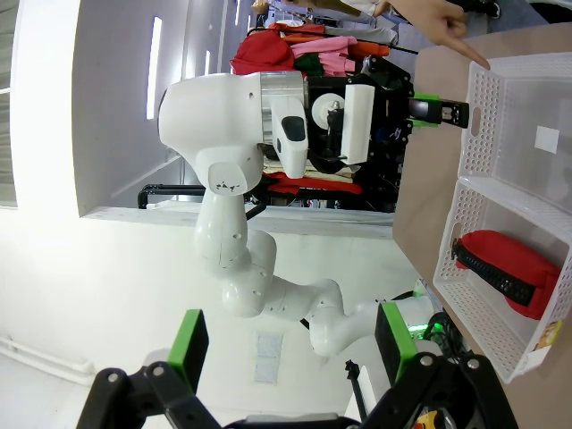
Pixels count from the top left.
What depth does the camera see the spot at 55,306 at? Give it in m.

Close to 2.12 metres.

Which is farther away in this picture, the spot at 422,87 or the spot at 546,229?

It's the spot at 422,87.

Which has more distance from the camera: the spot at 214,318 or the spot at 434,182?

Farther: the spot at 214,318

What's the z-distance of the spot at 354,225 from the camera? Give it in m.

The camera is 2.01 metres from the spot at 354,225.

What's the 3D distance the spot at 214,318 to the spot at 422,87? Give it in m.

Approximately 1.99 metres.

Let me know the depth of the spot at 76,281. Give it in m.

2.04 metres from the camera.

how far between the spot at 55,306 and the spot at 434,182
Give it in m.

approx 2.79 metres

